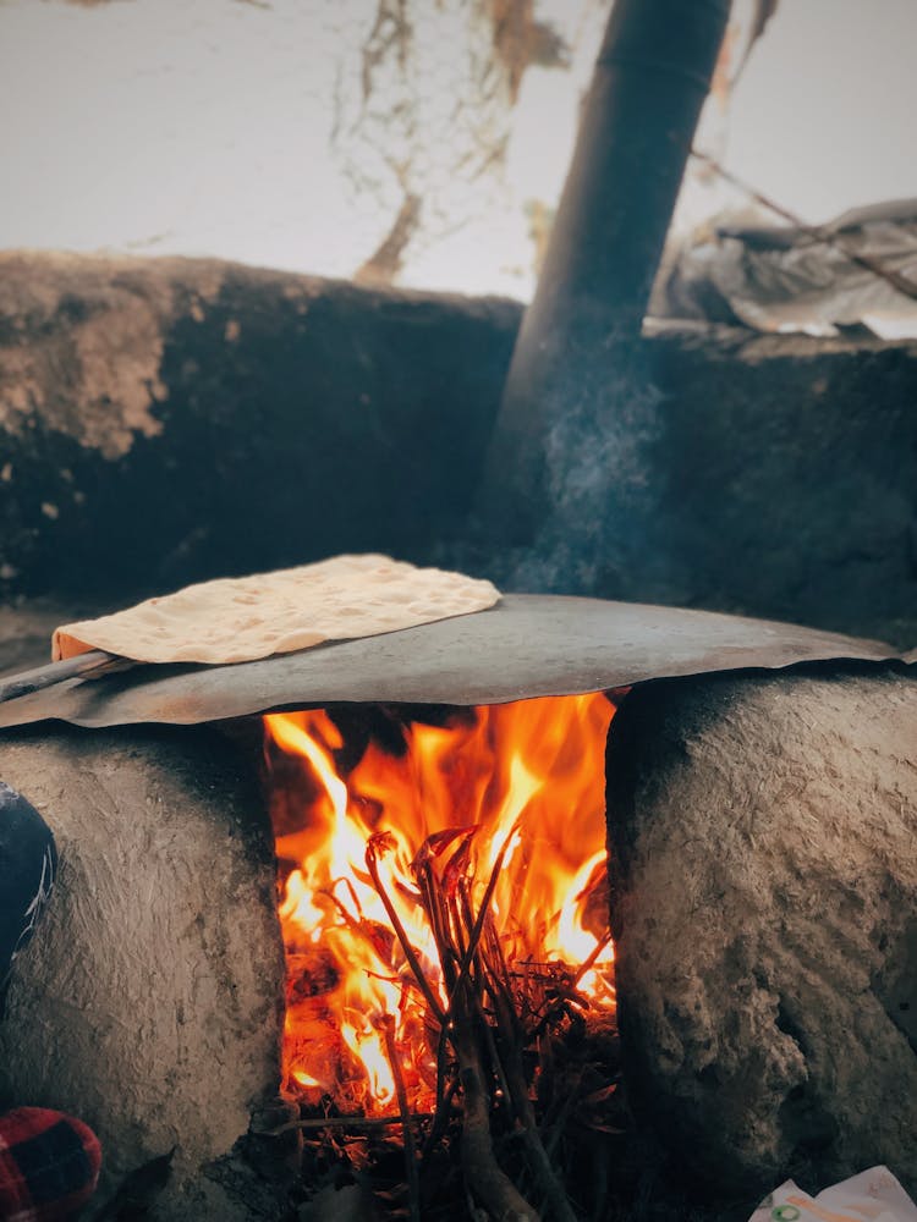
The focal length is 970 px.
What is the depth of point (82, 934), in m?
0.477
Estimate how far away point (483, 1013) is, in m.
0.520
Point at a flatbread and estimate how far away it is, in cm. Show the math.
Pixel: (279, 614)
Opposite edges: (51, 647), (495, 588)
Apparent size = √((495 − 51)² + (647 − 588)²) = 448 px
True size ≈ 32.5 cm
Depth = focal length × true size ÷ apparent size = 970 × 32.5 ÷ 448 = 70.4 cm
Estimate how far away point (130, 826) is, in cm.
51.3
